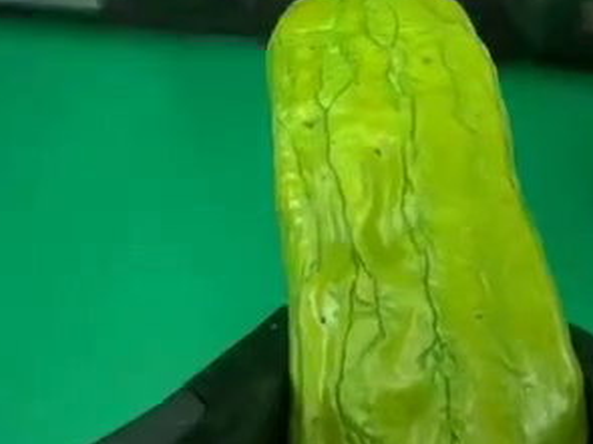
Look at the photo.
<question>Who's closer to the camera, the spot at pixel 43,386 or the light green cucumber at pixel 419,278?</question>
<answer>the light green cucumber at pixel 419,278</answer>
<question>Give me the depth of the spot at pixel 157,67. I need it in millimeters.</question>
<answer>280 mm</answer>
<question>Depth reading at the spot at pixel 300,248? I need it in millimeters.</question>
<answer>87 mm</answer>
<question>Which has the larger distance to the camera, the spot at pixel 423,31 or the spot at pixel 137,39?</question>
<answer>the spot at pixel 137,39</answer>
